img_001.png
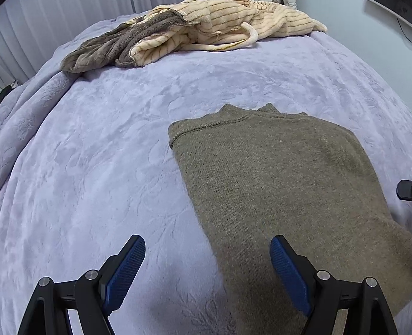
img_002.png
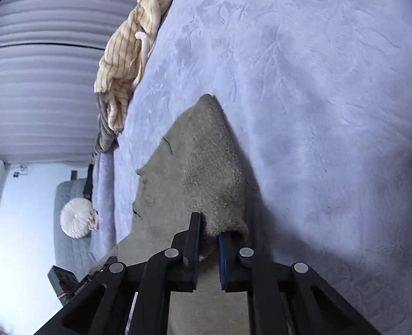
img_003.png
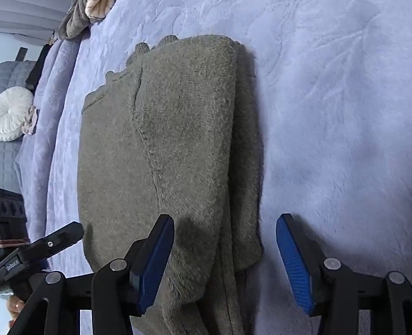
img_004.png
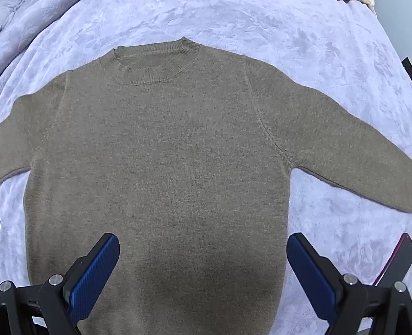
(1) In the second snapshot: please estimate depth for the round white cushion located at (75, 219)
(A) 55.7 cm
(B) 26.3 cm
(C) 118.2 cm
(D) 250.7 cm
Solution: (C) 118.2 cm
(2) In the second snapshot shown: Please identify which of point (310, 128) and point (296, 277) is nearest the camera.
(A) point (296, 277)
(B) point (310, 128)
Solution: (A) point (296, 277)
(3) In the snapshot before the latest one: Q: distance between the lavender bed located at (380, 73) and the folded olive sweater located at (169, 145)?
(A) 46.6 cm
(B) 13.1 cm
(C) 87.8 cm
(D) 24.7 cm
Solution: (B) 13.1 cm
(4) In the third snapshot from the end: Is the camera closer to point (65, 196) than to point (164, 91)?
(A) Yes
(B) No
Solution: (B) No
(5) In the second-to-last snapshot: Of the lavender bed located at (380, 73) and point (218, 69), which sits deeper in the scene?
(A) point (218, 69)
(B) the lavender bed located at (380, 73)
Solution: (A) point (218, 69)
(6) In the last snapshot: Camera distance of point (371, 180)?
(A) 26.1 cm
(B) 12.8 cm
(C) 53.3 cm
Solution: (A) 26.1 cm
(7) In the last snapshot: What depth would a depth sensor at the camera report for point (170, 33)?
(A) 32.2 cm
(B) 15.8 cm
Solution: (A) 32.2 cm
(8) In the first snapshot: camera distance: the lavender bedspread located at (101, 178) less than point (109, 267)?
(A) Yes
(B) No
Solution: (B) No
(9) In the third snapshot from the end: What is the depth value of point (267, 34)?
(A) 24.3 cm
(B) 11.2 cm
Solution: (B) 11.2 cm
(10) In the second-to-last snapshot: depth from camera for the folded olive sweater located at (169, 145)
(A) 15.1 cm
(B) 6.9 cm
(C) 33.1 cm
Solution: (A) 15.1 cm
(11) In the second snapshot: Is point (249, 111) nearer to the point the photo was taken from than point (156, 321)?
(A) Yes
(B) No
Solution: (B) No
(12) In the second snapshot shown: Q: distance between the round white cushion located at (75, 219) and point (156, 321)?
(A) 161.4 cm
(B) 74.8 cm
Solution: (A) 161.4 cm
